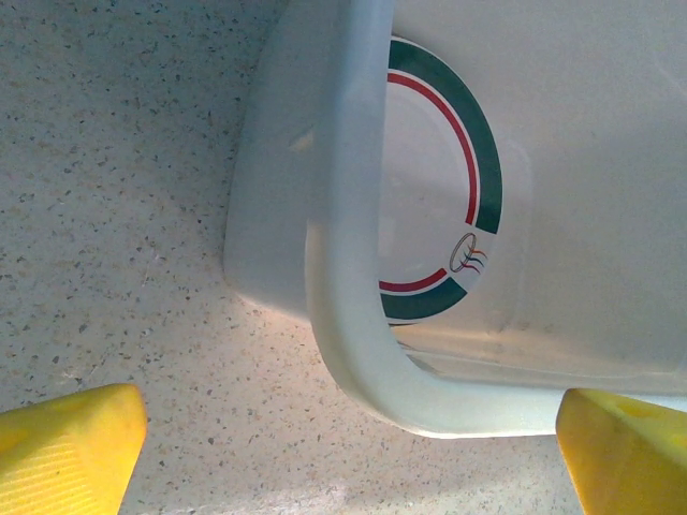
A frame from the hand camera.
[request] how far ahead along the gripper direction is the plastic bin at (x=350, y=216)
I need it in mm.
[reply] Roughly 17 mm ahead of the tips.
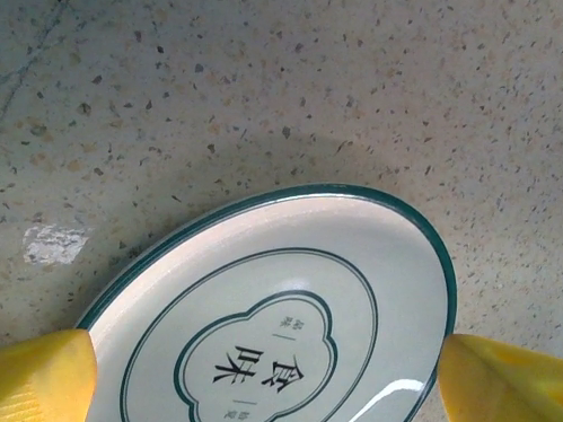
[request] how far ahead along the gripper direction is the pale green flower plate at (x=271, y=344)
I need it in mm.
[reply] Roughly 67 mm ahead of the tips.
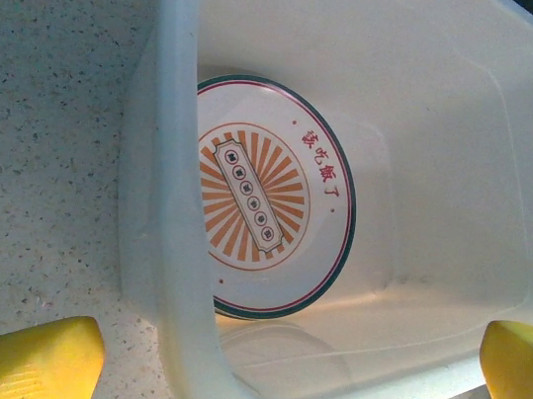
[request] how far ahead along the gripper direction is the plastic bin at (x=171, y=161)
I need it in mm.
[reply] Roughly 32 mm ahead of the tips.
